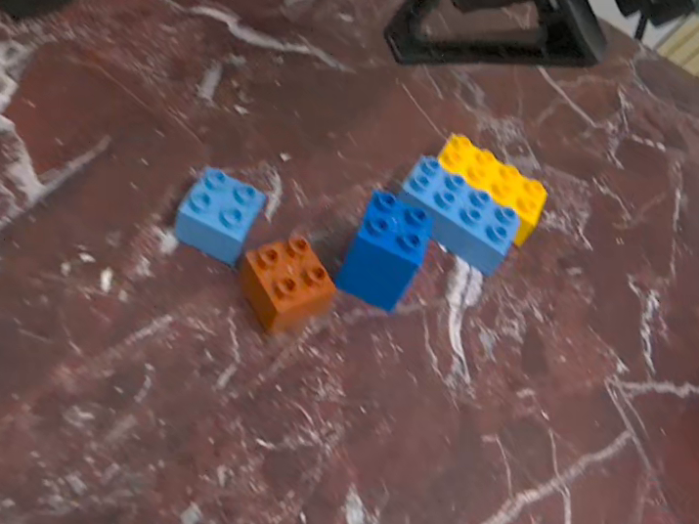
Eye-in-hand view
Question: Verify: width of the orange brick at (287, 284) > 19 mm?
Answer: Yep.

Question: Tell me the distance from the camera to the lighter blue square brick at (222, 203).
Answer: The range from the camera to the lighter blue square brick at (222, 203) is 314 mm.

